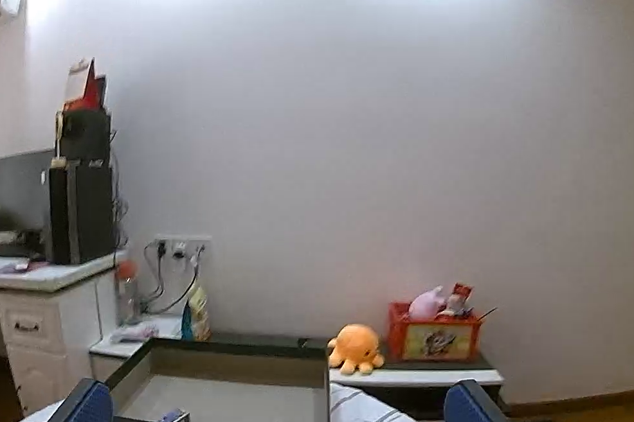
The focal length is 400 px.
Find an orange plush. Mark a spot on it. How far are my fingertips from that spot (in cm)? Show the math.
Where the fingertips would meet: at (279, 379), depth ~ 12.9 cm
Orange plush: at (353, 351), depth ~ 126.5 cm
Ahead = object depth - fingertip depth = 126.5 - 12.9 = 113.6 cm
Right of the fingertips ~ 25.4 cm
Down from the fingertips ~ 22.6 cm
Distance = sqrt(ahead**2 + right**2 + down**2) = sqrt(113.6**2 + 25.4**2 + 22.6**2) = 118.6 cm
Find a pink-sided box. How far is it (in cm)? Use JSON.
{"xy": [257, 406], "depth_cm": 50.8}
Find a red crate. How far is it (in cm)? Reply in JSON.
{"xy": [443, 339], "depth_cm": 130.9}
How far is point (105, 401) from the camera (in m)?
0.101
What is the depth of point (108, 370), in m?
1.294
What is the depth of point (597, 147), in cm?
128.0
